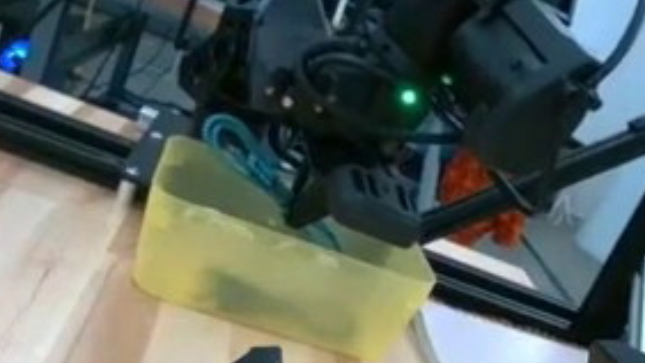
Input: Find the depth of the surface at (297, 95).
Output: 0.412 m.
Input: Does the surface at (292, 207) fall at a range of less than 0.3 m from the camera?
Output: No.
Input: Please compute the straight-line distance between the surface at (60, 258) and the surface at (292, 207).
Output: 0.140 m.
Input: The surface at (86, 14) closer than 4 m to the lens?
Output: Yes.
Input: How long would a straight line from the surface at (86, 14) to the surface at (297, 95) be?
Output: 1.657 m.
Input: Please tell me the depth of the surface at (272, 76) as seen from the camera.
Output: 0.416 m.
Input: Camera distance of the surface at (60, 258)?
Output: 0.445 m.
Input: i need the depth for the surface at (389, 196)
Output: 0.410 m.
